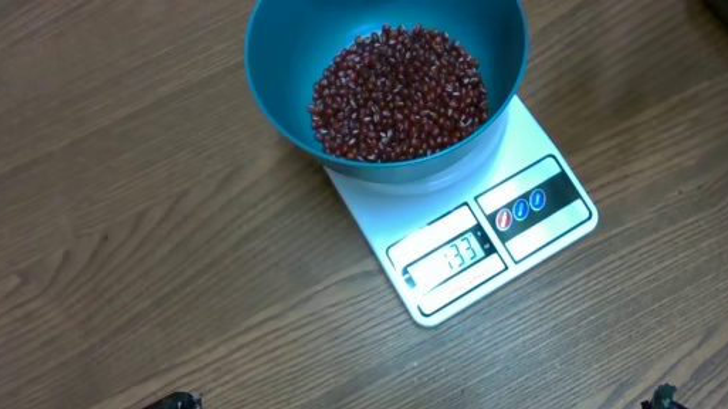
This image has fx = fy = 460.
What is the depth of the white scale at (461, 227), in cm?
33.5
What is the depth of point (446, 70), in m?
0.326
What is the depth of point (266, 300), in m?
0.335
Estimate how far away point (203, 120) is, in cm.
37.8
